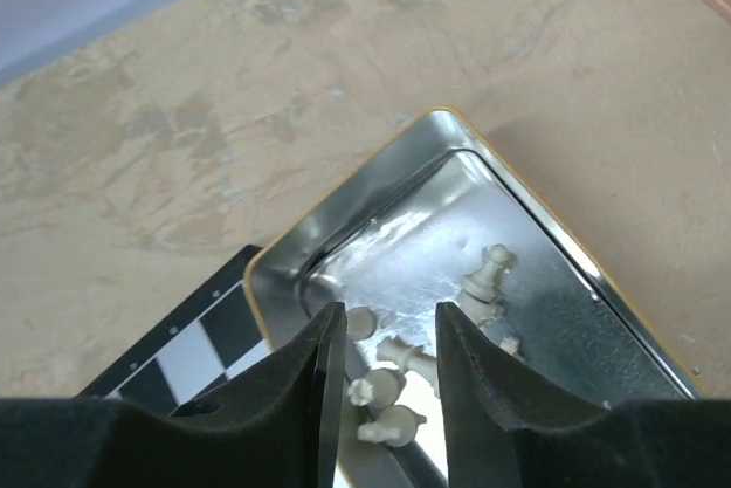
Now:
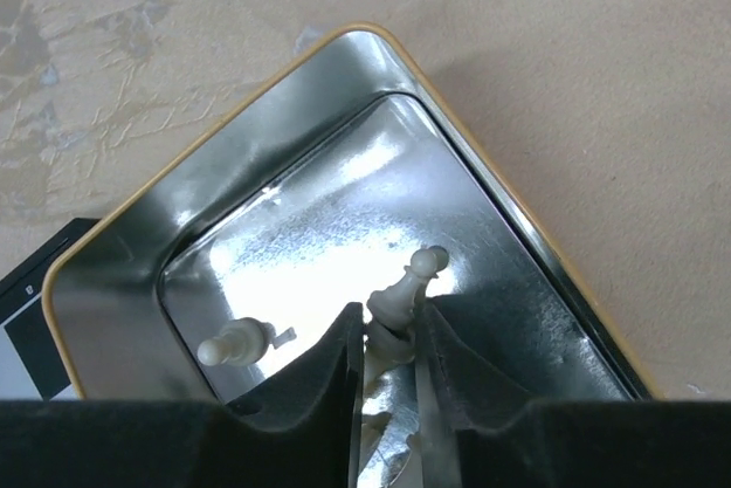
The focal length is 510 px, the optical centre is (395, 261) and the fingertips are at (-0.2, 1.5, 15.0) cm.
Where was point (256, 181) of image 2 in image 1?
[366, 215]
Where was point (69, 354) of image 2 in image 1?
[261, 317]
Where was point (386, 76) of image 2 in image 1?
[454, 139]
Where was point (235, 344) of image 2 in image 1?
[353, 324]
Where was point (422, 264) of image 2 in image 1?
[498, 254]
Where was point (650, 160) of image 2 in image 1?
[638, 181]
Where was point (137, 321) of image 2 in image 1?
[288, 308]
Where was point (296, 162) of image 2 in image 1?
[393, 200]
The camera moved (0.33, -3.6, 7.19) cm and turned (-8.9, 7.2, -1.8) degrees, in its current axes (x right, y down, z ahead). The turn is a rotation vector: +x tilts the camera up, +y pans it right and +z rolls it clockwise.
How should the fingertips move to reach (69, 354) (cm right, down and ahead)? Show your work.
In image 1: (261, 317)
Lens distortion: small
Corrected for the turn = (261, 317) rotated by (8.9, -7.2, 1.8) degrees = (190, 233)
Parallax in x = 190 - 69 = 121 px
Pixels from centre = 190 - 395 = -205 px
Depth = (focal length * move right - pixels from centre * move ahead) / parallax = (510 * 0.33 - (-205) * 7.19) / 121 = (168.3 - (-1473.95)) / 121 = 1642.25 / 121 = 13.6 cm
Right of the camera = (x - centre x) * depth / focal length = (69 - 395) * 13.6 / 510 = -8.7 cm
Down from the camera = (y - centre y) * depth / focal length = (354 - 261) * 13.6 / 510 = 2.5 cm
From the fingertips = (right, down, depth) - fingertips = (-8.7, 2.5, 13.6) - (-0.2, 1.5, 15.0) = (-8.5, 1.0, -1.4) cm
Between the fingers? no
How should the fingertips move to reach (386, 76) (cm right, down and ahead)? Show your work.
In image 1: (454, 139)
Lens distortion: small
Corrected for the turn = (454, 139) rotated by (8.9, -7.2, 1.8) degrees = (396, 53)
Parallax in y = 53 - 76 = -23 px
Pixels from centre = 53 - 261 = -208 px
Depth = (focal length * move down - pixels from centre * move ahead) / parallax = (510 * (-3.6) - (-208) * 7.19) / (-23) = (-1836 - (-1495.52)) / (-23) = -340.48 / (-23) = 14.8 cm
Right of the camera = (x - centre x) * depth / focal length = (386 - 395) * 14.8 / 510 = -0.3 cm
Down from the camera = (y - centre y) * depth / focal length = (76 - 261) * 14.8 / 510 = -5.4 cm
From the fingertips = (right, down, depth) - fingertips = (-0.3, -5.4, 14.8) - (-0.2, 1.5, 15.0) = (-0.1, -6.9, -0.2) cm
Between the fingers? no
